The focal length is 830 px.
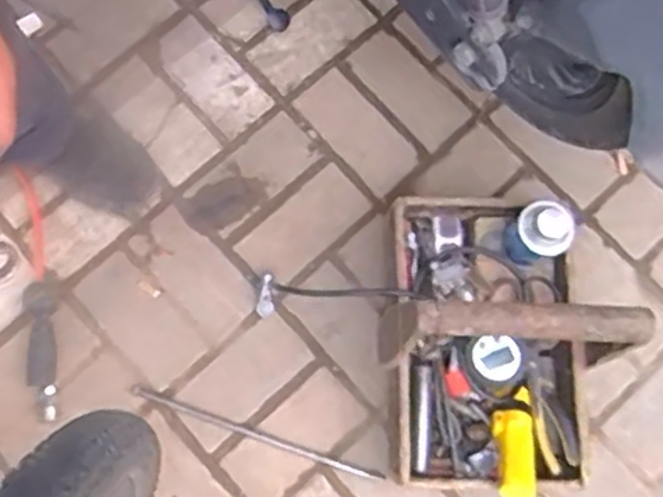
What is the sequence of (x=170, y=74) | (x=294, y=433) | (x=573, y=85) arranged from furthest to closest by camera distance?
(x=170, y=74), (x=294, y=433), (x=573, y=85)

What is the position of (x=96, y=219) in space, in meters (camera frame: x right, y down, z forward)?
(-0.316, -0.039, 1.099)

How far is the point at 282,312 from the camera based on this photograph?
3.578ft

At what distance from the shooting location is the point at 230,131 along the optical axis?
1.154m

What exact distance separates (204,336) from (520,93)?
514mm

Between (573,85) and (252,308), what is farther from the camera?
(252,308)

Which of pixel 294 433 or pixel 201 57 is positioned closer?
pixel 294 433

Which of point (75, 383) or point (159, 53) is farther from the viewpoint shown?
point (159, 53)

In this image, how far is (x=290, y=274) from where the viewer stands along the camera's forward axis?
3.635 feet

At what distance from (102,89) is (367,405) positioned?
0.573 m

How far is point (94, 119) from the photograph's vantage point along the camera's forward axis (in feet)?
3.728

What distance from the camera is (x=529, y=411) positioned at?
1.023 m

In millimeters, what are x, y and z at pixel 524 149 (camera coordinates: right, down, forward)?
(272, -140, 1187)

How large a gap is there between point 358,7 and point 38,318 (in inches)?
24.63

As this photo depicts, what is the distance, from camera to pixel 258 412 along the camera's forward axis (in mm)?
1064

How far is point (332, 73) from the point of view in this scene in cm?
116.9

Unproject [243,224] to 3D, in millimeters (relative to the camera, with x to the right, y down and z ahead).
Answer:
(-120, -32, 1116)

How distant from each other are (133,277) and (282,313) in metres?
0.204

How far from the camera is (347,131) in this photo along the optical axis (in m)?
1.159

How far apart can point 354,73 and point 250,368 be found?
43.8 centimetres

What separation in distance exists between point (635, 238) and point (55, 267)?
2.577 feet

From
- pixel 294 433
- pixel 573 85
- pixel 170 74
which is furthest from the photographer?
pixel 170 74

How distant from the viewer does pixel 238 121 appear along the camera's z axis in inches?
45.43
